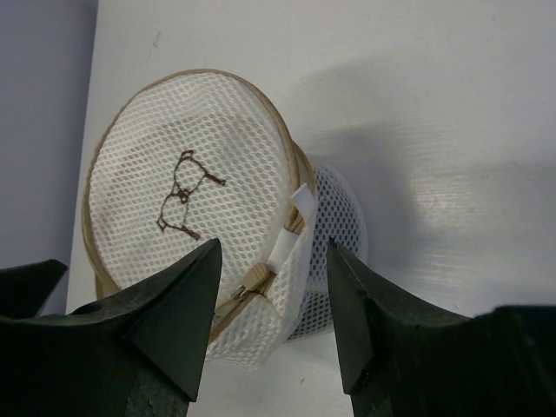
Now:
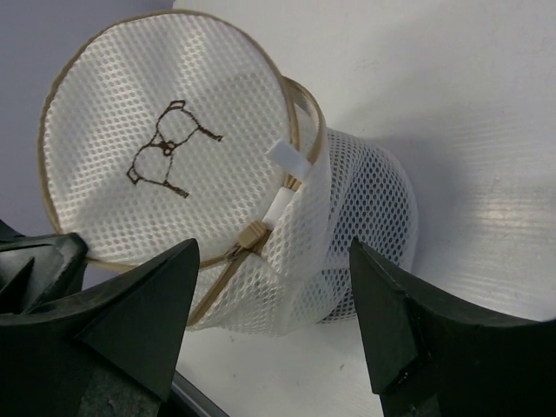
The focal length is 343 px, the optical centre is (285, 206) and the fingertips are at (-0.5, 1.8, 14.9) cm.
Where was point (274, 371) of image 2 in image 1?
[236, 390]
